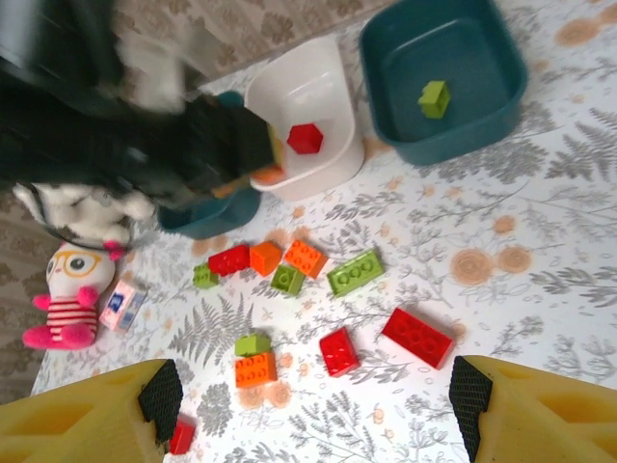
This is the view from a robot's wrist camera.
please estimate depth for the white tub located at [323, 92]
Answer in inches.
24 inches.
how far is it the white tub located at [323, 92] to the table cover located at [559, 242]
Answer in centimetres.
40 centimetres.
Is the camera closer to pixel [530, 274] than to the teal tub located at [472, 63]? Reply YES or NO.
YES.
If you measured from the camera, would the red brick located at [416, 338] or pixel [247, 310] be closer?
The red brick located at [416, 338].
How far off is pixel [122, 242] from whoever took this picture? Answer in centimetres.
69 centimetres.
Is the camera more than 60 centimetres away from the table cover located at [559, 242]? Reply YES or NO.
NO.
